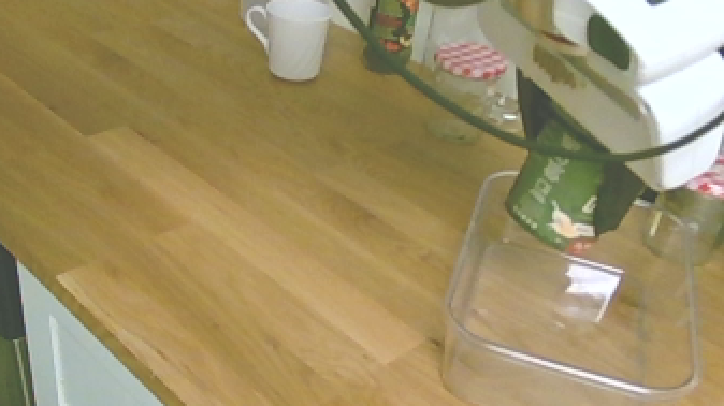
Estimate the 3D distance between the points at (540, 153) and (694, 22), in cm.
21.1
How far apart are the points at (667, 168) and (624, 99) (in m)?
0.05
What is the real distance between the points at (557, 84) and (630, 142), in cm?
7.1
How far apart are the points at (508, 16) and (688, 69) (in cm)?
15.1
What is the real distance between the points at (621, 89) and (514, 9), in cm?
10.6
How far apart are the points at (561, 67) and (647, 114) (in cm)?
8.0
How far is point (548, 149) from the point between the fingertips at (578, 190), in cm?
3.8
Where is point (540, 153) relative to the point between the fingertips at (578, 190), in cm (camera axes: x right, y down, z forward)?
-2.5, -2.8, 1.0
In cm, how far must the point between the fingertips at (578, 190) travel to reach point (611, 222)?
4.4
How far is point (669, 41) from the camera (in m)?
0.42
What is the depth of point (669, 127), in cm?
44.4
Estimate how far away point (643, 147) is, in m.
0.48
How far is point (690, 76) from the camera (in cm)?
43.6
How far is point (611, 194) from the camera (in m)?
0.55
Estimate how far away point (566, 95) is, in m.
0.53
